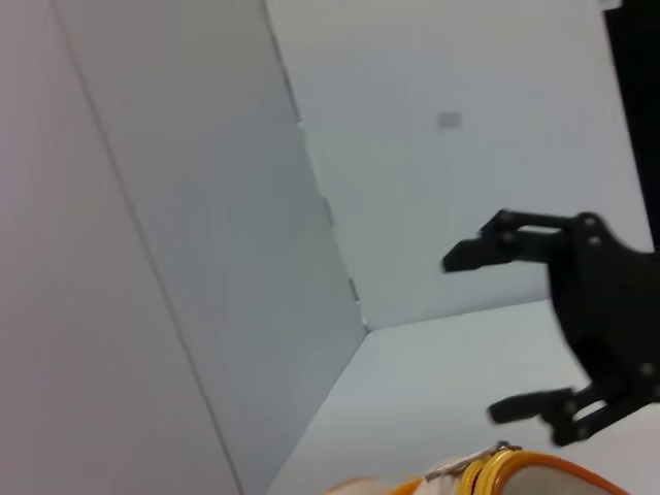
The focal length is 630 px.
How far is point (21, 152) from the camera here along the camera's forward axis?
0.456 metres

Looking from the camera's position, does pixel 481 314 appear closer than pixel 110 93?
No

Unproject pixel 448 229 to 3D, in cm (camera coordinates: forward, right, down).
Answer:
(88.2, 17.5, -2.9)

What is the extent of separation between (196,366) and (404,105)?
0.473 m

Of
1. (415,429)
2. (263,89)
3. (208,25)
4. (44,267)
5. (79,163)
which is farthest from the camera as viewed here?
(263,89)

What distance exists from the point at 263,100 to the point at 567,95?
0.384 m

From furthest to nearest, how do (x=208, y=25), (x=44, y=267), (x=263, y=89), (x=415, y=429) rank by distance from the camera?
1. (x=263, y=89)
2. (x=208, y=25)
3. (x=415, y=429)
4. (x=44, y=267)

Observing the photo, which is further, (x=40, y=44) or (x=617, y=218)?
(x=617, y=218)

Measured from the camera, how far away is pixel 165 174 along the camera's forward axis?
601 mm

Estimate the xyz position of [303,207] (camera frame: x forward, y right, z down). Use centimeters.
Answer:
(85.8, -2.7, -5.8)

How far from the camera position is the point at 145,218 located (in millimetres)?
562

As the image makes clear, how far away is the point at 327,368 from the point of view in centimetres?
80.9

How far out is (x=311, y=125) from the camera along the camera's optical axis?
2.972ft

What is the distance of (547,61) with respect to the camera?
2.591 ft

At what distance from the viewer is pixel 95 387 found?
0.468 m

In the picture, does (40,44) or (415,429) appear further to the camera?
(415,429)

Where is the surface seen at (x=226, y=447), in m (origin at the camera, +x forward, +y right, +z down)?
(0.589, -0.090, 0.184)

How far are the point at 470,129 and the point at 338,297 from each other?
0.961ft

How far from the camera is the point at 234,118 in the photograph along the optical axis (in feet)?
2.440

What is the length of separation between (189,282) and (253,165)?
0.706 feet

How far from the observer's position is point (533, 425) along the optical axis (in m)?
0.584

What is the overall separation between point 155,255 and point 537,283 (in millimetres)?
534

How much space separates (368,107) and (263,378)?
1.357 feet
